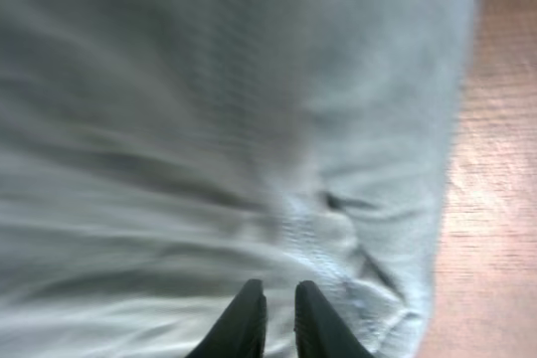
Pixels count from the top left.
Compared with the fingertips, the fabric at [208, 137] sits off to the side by 2.4 cm to the left.
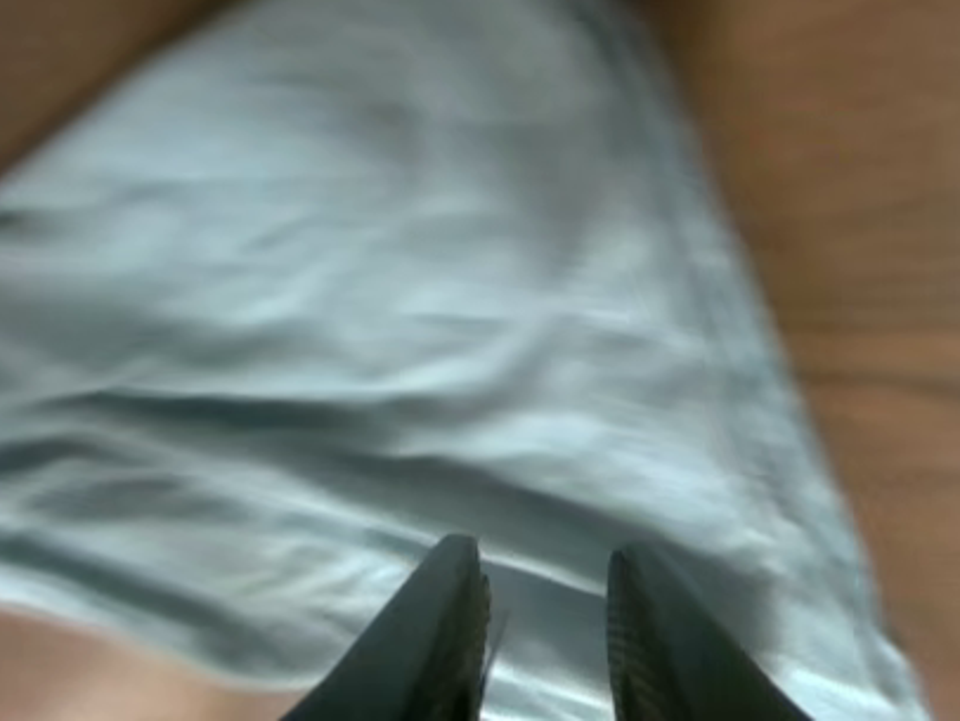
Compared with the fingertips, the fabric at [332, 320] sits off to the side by 4.1 cm to the left.
